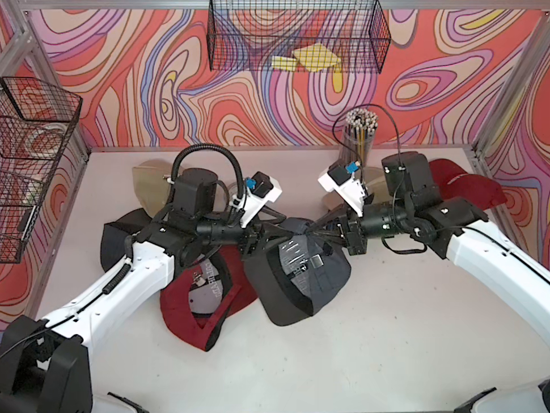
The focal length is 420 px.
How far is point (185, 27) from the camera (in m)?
0.988
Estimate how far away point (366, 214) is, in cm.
67.4
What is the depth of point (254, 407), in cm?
78.7
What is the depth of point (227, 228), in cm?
69.2
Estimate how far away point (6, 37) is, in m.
0.912
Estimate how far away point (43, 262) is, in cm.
104.5
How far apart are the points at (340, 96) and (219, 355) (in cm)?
73.0
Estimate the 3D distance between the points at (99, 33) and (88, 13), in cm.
4.9
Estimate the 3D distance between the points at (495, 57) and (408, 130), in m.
0.296
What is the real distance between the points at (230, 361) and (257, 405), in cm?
10.5
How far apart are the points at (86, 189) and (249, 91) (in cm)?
53.7
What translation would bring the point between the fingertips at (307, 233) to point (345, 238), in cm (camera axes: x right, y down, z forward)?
6.0, 0.5, -3.5
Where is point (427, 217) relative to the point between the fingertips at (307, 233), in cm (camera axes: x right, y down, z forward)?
15.2, -3.9, -15.6
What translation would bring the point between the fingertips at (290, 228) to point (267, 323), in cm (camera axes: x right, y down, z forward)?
-3.9, 21.6, 13.4
